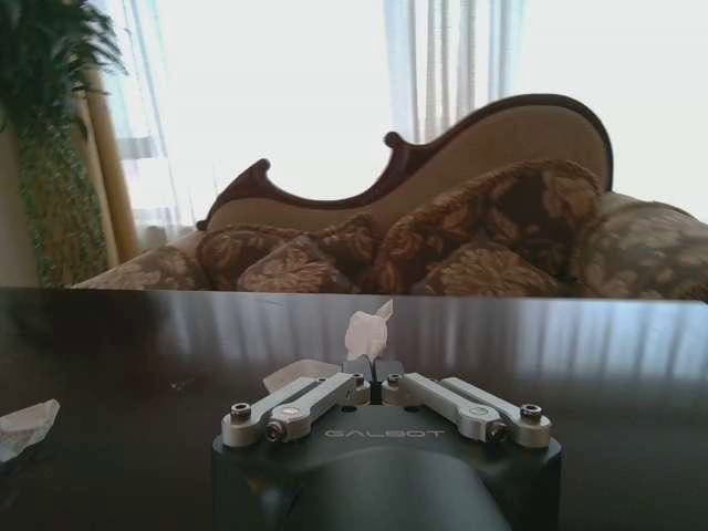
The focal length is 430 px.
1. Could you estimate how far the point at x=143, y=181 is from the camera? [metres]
2.61 metres
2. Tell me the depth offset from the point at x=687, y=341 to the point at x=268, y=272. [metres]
1.07 metres
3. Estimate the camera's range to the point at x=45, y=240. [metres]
1.92 metres
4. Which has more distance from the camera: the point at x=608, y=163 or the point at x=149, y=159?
The point at x=149, y=159
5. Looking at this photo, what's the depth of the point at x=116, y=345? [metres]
0.47 metres
